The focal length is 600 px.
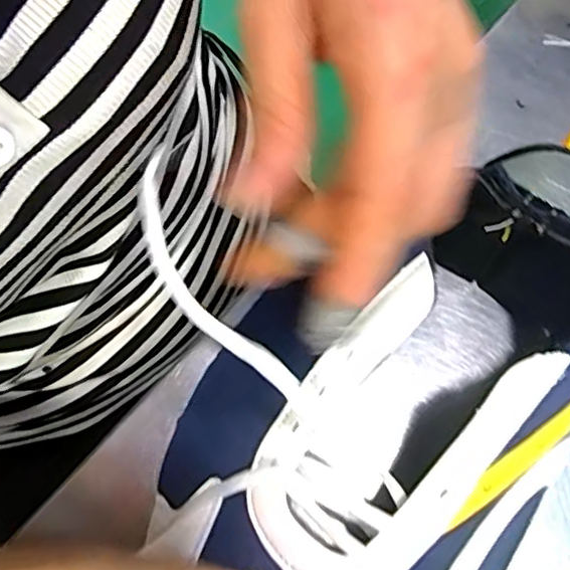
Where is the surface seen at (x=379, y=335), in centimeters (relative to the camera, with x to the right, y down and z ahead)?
(3.5, 1.7, 23.0)

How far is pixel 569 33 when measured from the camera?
37.2 cm

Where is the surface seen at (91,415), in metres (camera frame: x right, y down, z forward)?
(-0.116, 0.076, 0.369)

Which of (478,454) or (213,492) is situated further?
(213,492)

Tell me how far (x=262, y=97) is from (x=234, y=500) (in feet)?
0.521

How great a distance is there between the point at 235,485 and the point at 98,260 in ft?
0.342

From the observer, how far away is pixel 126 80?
16.8cm

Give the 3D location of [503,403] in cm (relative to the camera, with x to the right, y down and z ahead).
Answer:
(7.5, 4.0, 21.8)

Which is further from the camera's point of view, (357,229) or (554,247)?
(554,247)

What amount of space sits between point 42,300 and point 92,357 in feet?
0.281

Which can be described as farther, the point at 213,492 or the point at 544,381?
the point at 213,492

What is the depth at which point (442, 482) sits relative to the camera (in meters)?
0.225

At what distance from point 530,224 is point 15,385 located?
0.272 m

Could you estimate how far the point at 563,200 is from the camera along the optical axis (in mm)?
248

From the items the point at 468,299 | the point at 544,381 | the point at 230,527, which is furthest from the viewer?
the point at 468,299

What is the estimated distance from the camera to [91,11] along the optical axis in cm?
15.2

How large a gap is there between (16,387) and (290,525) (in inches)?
6.85

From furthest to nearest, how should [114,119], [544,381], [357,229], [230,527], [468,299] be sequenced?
[468,299], [230,527], [544,381], [114,119], [357,229]

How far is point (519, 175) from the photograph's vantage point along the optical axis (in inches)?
9.78

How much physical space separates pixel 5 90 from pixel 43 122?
0.042 ft

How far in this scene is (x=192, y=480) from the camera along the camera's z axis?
0.264 meters

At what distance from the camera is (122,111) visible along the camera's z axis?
173mm

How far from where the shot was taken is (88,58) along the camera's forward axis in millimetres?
157
